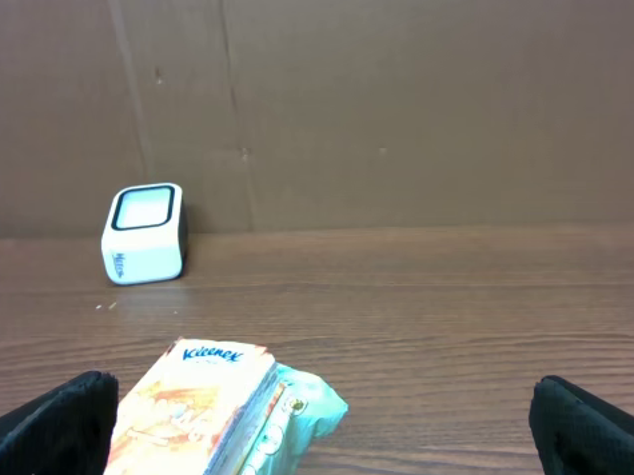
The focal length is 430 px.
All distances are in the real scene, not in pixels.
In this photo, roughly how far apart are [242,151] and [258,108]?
6.4 cm

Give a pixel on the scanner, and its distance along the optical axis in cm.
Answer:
(143, 232), 51.2 cm

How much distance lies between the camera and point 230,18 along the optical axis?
0.534 m

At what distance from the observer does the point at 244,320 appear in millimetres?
444

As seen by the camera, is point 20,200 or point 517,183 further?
point 20,200

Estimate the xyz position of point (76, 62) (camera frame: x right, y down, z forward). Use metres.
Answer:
(-0.319, -0.234, 0.578)

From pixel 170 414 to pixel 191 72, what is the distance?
0.501m

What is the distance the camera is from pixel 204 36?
54.6cm

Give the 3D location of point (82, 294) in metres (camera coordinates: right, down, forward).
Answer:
(-0.280, 0.068, 0.519)

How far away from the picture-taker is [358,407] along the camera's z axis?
32.7 centimetres

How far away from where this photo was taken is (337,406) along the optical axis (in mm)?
203

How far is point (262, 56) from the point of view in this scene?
550mm

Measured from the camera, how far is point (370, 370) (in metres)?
0.364

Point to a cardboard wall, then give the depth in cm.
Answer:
(438, 107), 55.2 cm

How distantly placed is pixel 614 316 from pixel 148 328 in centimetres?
45.5

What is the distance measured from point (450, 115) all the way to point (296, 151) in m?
0.208

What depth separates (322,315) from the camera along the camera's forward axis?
44.0 cm

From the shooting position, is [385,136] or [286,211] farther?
[286,211]
